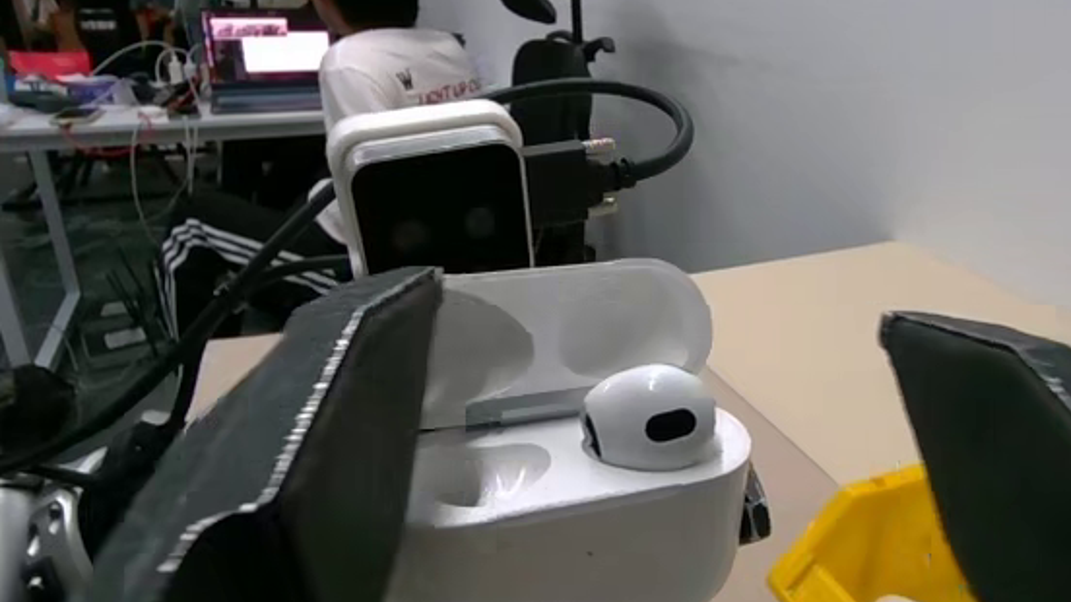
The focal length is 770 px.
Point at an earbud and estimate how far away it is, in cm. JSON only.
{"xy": [649, 420], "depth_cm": 11.1}
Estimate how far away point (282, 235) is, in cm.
24.3
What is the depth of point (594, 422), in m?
0.114
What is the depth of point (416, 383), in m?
0.086
